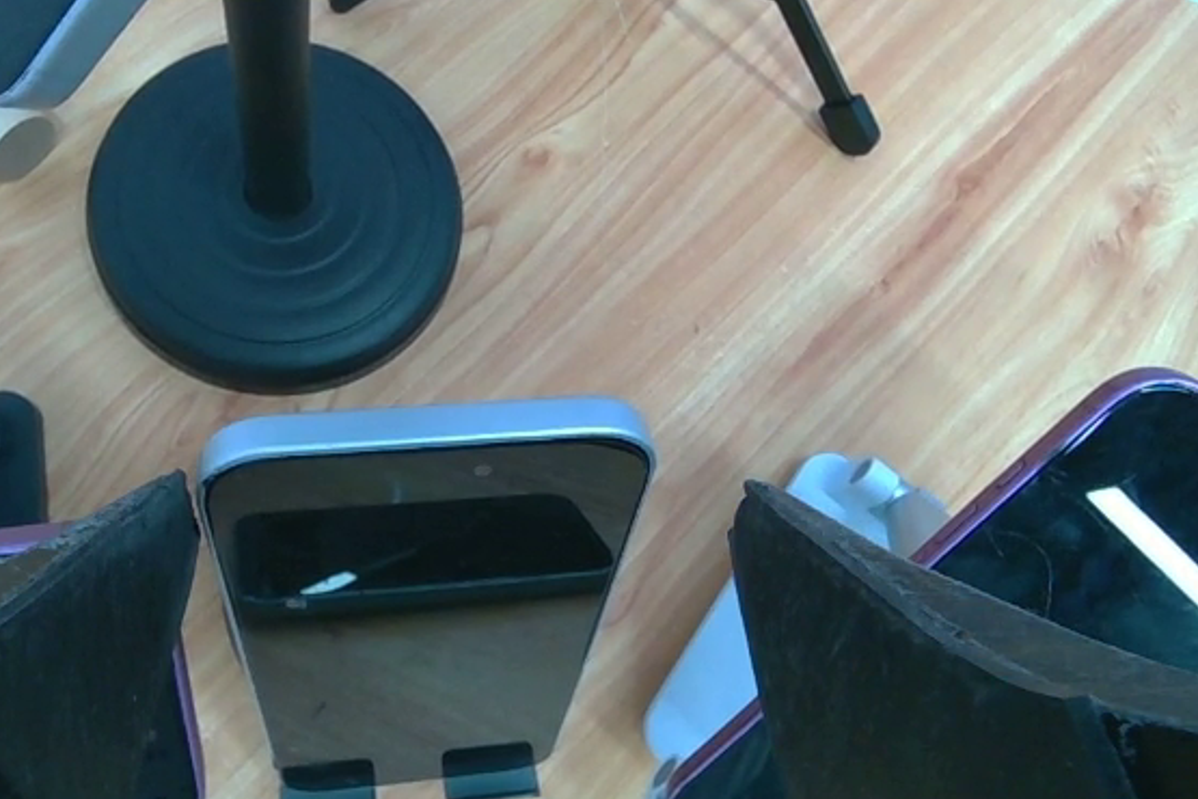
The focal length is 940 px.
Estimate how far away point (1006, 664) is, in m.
0.080
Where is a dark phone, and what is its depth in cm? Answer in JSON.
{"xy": [1158, 467], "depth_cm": 17.0}
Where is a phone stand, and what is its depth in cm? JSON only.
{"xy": [275, 188], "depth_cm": 25.4}
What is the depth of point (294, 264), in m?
0.271
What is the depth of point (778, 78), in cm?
33.5
